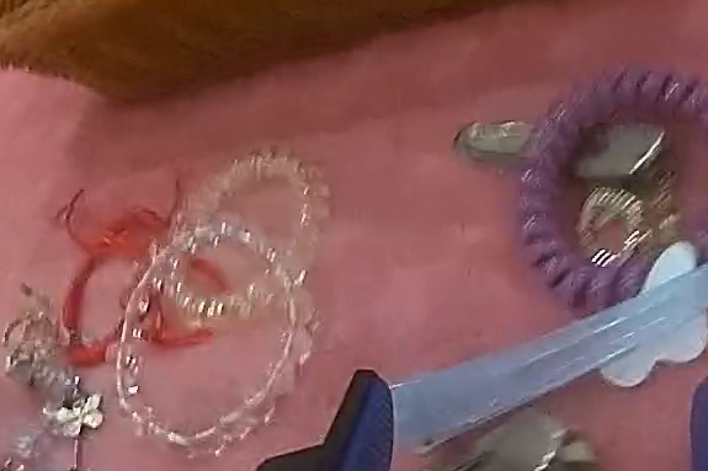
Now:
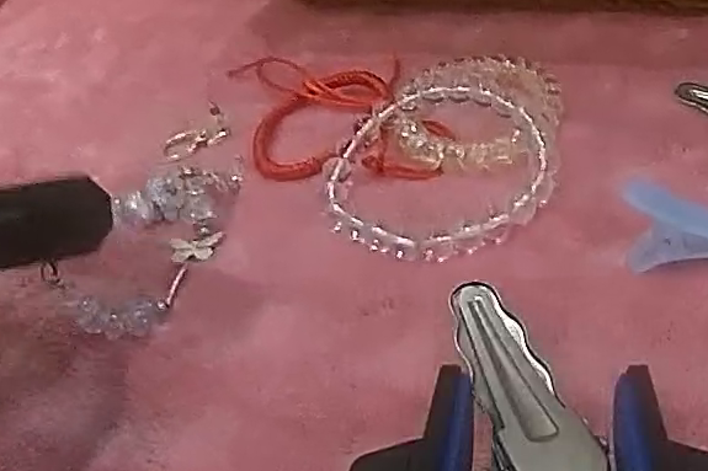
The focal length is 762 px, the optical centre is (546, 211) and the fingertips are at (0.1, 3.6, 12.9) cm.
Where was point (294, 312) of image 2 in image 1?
out of view
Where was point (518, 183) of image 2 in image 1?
[275, 341]
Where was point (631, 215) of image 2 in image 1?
[394, 358]
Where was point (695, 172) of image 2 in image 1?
[475, 265]
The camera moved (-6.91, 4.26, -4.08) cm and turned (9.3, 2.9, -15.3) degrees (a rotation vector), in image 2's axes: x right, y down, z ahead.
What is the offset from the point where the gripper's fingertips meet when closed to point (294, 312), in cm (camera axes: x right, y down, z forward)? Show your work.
Same point in image 1: out of view, so can't triangulate
Estimated depth: about 16.8 cm
Right of the camera: about -5.8 cm
Down from the camera: about 2.3 cm
Offset = (right, down, depth) - fingertips = (-5.8, 2.3, 16.8) - (0.1, 3.6, 12.9) = (-5.9, -1.3, 3.9) cm
Between the fingers? no
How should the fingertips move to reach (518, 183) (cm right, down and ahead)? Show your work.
Same point in image 1: (275, 341)
Lens distortion: large, but it mostly cancels out here
Without the rotation = (275, 341) rotated by (-9.3, -2.9, 15.3) degrees = (178, 388)
Shift in x = 178 - 518 = -340 px
Pixels from centre = 178 - 546 = -368 px
Depth = (focal length * move right - pixels from centre * move ahead) / shift = (762 * (-6.91) - (-368) * (-4.08)) / (-340) = (-5265.42 - 1501.44) / (-340) = -6766.86 / (-340) = 19.9 cm
Right of the camera = (x - centre x) * depth / focal length = (518 - 546) * 19.9 / 762 = -0.7 cm
Down from the camera = (y - centre y) * depth / focal length = (183 - 211) * 19.9 / 762 = -0.7 cm
Offset = (right, down, depth) - fingertips = (-0.7, -0.7, 19.9) - (0.1, 3.6, 12.9) = (-0.8, -4.3, 7.0) cm
Between the fingers? no
